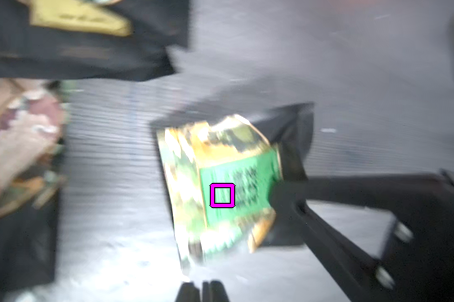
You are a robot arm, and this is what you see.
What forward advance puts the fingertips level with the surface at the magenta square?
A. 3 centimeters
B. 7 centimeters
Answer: B
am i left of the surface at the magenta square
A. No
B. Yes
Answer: B
